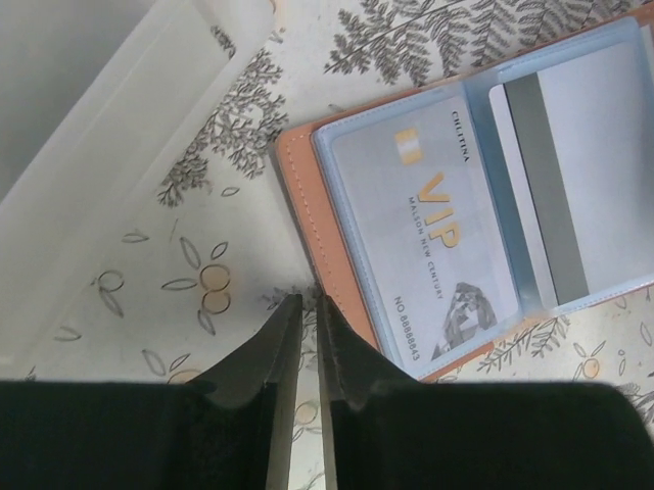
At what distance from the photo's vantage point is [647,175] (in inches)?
6.24

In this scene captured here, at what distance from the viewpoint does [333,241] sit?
0.476 ft

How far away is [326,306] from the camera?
0.433 ft

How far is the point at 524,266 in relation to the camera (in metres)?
0.162

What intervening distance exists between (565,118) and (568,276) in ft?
0.183

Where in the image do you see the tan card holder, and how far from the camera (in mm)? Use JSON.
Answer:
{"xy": [301, 194], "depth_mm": 142}

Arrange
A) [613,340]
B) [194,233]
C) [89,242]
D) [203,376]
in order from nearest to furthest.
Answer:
1. [203,376]
2. [89,242]
3. [194,233]
4. [613,340]

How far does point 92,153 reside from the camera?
0.093m

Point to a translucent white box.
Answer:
(34, 153)

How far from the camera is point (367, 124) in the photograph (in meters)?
0.143

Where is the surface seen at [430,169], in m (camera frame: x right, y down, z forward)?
(0.035, -0.026, 0.151)

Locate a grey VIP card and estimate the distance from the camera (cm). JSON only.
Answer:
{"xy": [413, 239], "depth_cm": 15.1}

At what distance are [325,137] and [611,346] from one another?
0.164 meters

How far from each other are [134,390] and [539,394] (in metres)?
0.031

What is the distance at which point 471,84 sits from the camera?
15.1cm

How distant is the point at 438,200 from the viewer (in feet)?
0.500

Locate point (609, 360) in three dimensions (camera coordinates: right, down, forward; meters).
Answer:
(0.128, 0.053, 0.200)

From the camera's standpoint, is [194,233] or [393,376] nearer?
[393,376]

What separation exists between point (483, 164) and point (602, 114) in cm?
4.4

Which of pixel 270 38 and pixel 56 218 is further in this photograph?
pixel 270 38
